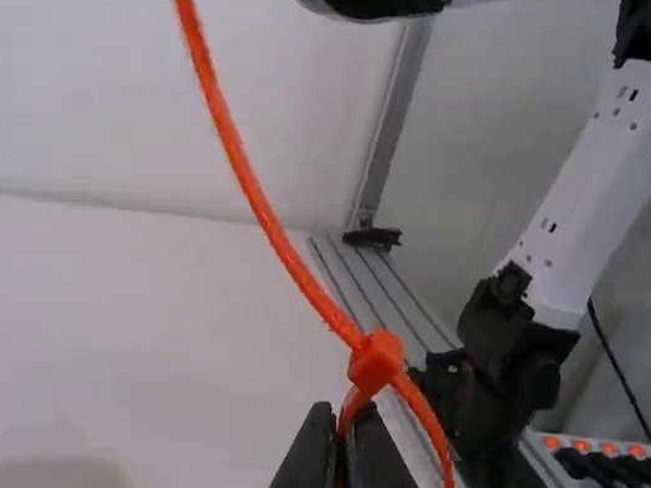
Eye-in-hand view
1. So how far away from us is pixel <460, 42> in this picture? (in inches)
32.9 in
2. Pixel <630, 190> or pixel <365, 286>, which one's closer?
pixel <630, 190>
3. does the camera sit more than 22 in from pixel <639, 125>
no
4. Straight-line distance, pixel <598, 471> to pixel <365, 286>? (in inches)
14.4 in
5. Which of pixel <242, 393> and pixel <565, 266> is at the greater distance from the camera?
pixel <242, 393>
